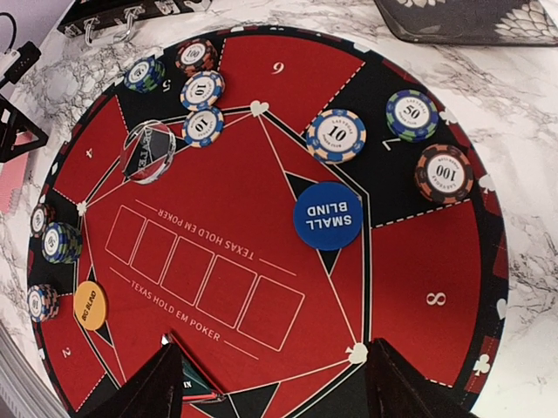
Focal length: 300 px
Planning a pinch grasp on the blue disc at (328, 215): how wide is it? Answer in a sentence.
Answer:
I'd put it at 4.8 centimetres.
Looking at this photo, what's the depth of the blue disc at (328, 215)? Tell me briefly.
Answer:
Depth: 20.5 centimetres.
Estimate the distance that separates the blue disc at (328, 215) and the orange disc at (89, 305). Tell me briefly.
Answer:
About 23.5 centimetres.
